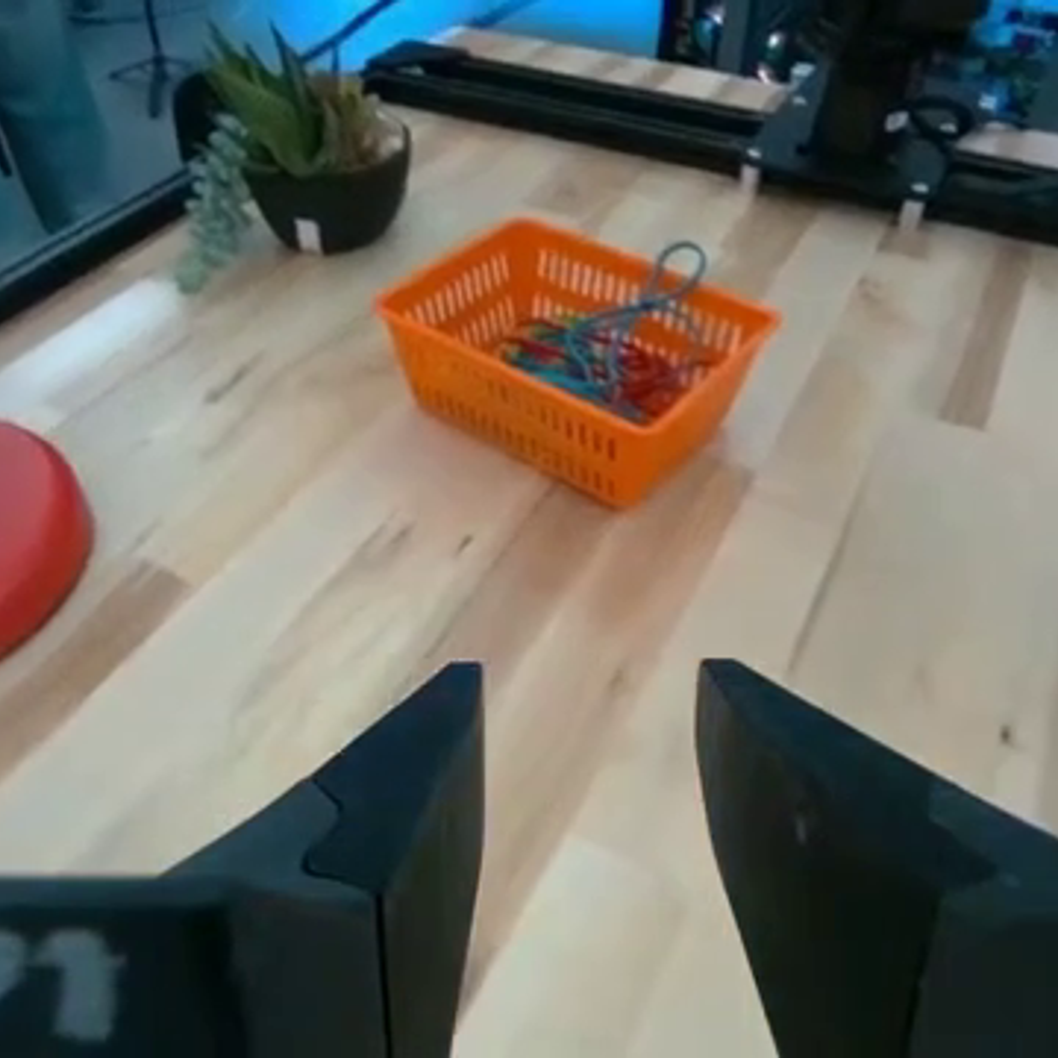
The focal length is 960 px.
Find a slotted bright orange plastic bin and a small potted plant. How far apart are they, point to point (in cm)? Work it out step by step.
Slotted bright orange plastic bin: at (527, 274), depth ≈ 49.5 cm
Small potted plant: at (307, 145), depth ≈ 51.4 cm
Offset in the image plane ≈ 14.1 cm
Depth offset = 51.4 - 49.5 = 1.9 cm
Total distance = √(offset in the image plane² + depth offset²) = √(14.1² + 1.9²) = 14.2 cm
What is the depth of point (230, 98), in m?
0.50
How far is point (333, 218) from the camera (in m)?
0.55
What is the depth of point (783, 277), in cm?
56.0
